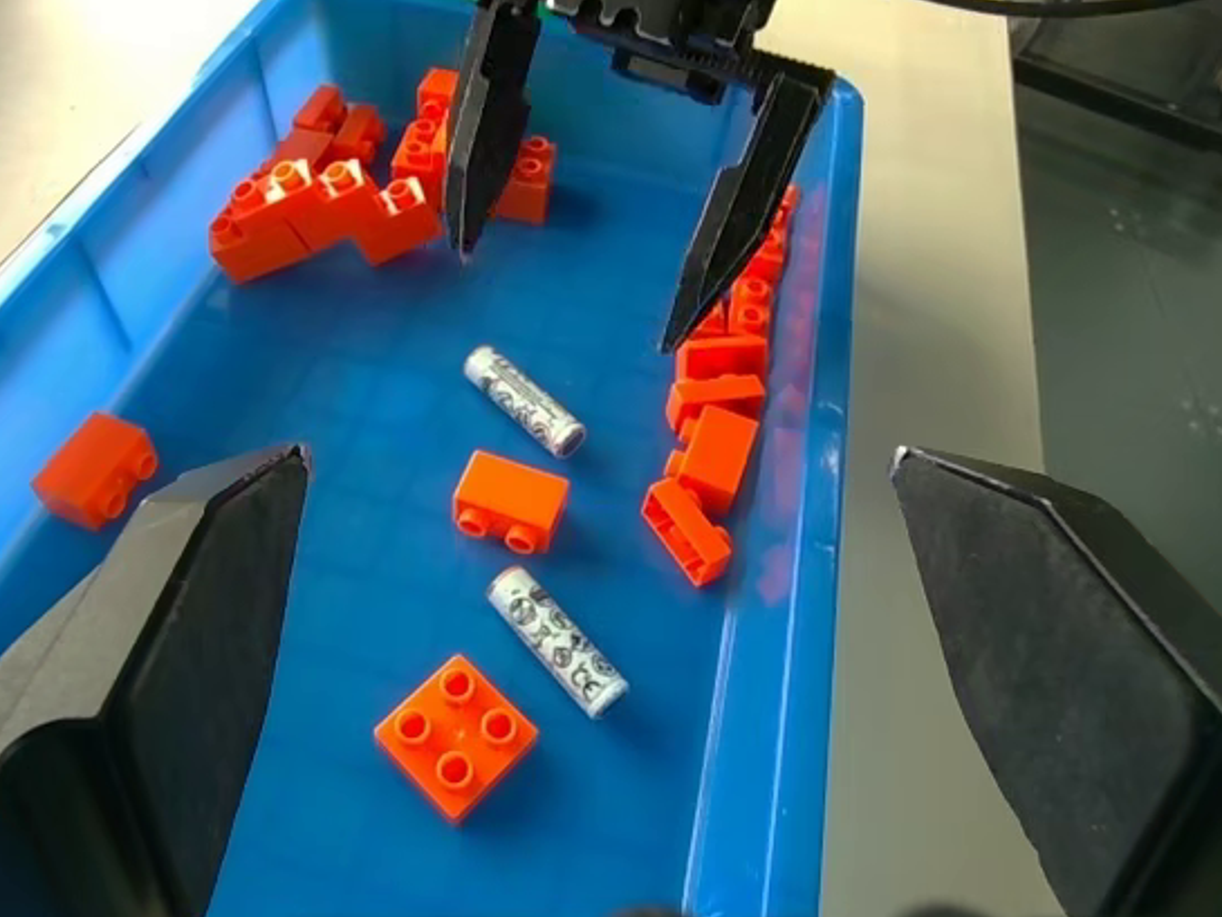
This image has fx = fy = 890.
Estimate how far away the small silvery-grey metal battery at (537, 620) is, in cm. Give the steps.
Physical span ≈ 4.4 cm
Endpoints: (498, 576), (610, 702)
Apparent span = √((610 - 498)² + (702 - 576)²) = 169 px
Depth = focal length · physical span / apparent span = 890 · 4.4 / 169 = 23.2 cm
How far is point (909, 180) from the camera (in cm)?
39.0
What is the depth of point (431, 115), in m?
0.347
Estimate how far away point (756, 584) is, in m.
0.234
